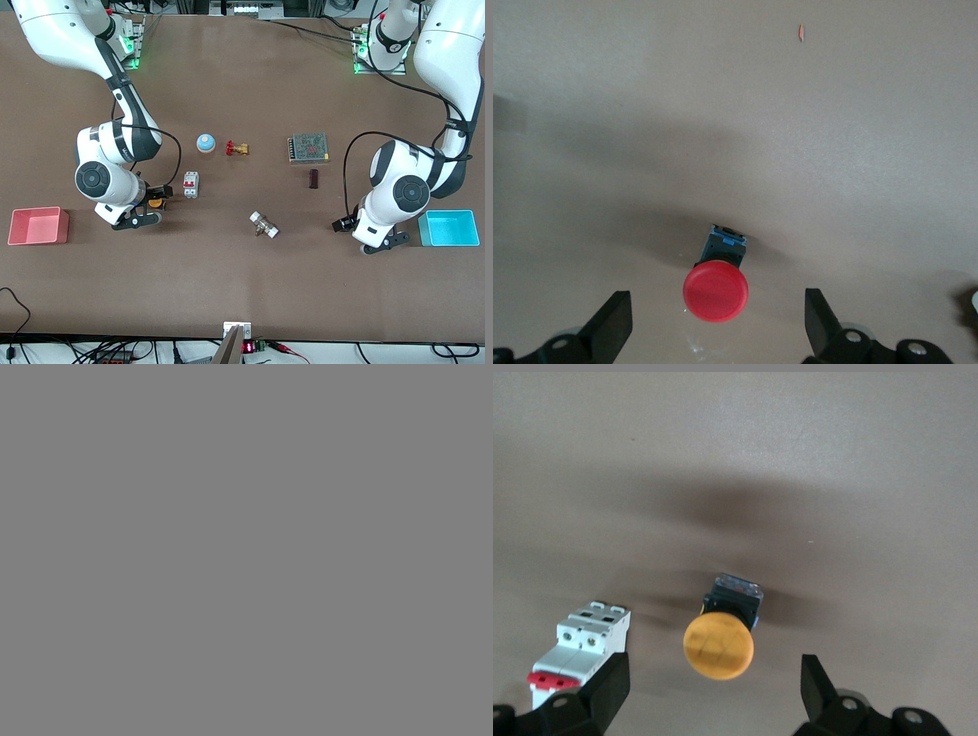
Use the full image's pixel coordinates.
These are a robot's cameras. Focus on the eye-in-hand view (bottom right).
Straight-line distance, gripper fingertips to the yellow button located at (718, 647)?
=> 14 mm
